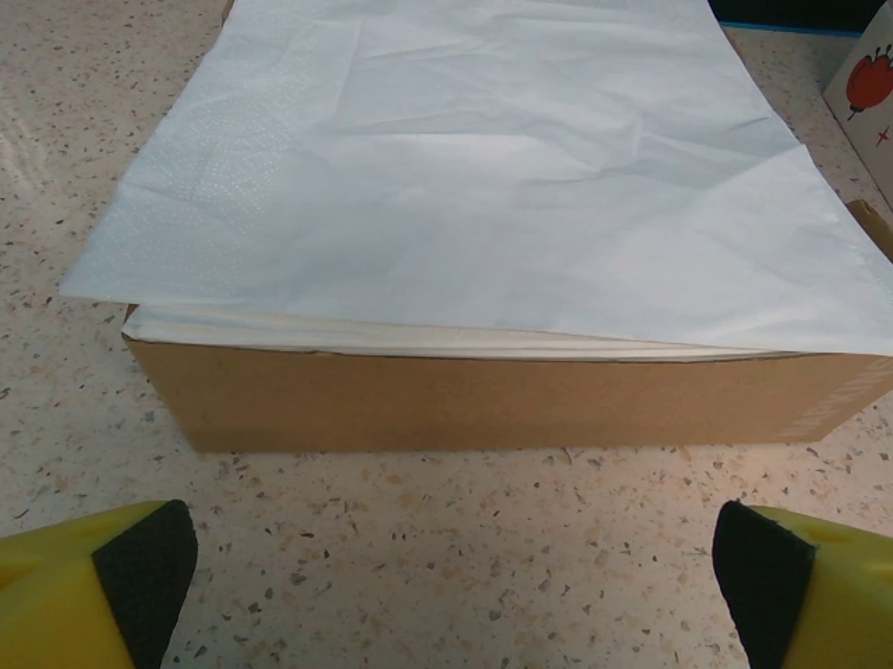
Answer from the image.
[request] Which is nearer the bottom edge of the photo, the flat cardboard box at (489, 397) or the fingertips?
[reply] the fingertips
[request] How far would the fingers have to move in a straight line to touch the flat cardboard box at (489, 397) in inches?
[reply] 2.0 inches
